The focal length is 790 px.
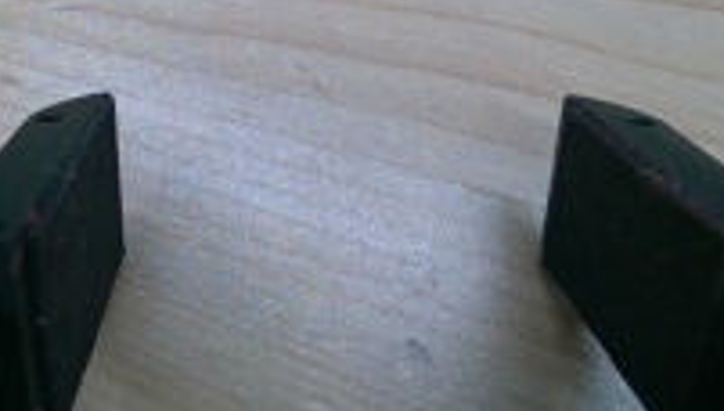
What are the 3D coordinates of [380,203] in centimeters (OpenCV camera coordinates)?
(0.2, 0.0, 11.1)

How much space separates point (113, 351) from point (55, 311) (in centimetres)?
3.1

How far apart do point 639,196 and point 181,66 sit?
70 mm

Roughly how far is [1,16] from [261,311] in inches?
2.50

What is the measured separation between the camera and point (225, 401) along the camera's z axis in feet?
0.321

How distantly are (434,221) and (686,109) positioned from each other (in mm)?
44

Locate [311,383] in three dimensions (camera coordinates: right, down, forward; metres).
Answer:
(-0.007, 0.022, 0.100)

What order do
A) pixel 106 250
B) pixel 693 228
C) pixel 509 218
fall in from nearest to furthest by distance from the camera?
pixel 693 228 < pixel 106 250 < pixel 509 218

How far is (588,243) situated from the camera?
8.9cm

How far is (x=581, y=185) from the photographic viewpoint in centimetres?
8.8

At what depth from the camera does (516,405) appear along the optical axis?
0.102 m

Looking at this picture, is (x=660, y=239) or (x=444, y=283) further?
(x=444, y=283)

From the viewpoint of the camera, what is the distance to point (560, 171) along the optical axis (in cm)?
9.2

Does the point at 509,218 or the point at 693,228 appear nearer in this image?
the point at 693,228

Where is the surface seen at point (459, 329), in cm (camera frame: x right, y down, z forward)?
(1.2, 1.6, 10.5)

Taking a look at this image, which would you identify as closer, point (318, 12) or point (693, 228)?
point (693, 228)

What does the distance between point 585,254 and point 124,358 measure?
0.057 meters

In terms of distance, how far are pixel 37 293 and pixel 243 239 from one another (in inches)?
1.70

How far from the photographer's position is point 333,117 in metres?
0.116

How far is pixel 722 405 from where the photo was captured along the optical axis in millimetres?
70

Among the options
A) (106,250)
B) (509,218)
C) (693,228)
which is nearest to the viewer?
(693,228)

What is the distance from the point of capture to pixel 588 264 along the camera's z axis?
3.52 inches

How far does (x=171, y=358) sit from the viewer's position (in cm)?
9.9
